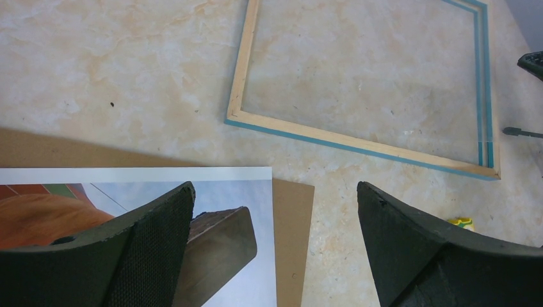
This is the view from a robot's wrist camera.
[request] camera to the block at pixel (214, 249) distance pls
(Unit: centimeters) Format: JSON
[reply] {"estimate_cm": 31.2}
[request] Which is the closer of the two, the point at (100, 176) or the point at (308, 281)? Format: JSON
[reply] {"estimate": "point at (100, 176)"}
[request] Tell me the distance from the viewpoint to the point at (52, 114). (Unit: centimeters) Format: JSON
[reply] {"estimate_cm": 29.5}
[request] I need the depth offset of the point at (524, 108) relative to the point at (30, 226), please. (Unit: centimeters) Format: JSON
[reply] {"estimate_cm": 23.8}
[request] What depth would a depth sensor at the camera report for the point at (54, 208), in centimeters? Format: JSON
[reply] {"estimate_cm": 27.6}
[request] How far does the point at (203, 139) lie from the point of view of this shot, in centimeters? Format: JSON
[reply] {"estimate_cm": 33.5}
